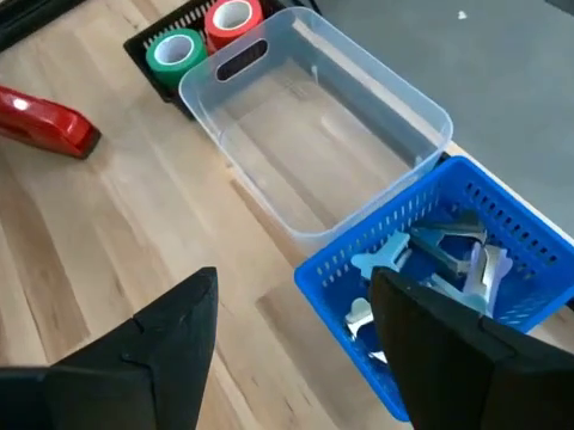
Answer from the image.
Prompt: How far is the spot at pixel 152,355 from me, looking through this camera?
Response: 0.059 m

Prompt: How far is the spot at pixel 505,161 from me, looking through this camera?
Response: 1.279 m

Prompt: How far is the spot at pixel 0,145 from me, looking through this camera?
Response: 0.444 m

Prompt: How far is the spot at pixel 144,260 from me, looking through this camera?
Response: 0.353 m

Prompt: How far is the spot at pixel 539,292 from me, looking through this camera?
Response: 0.276 m

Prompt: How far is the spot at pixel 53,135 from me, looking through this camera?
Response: 0.390 m

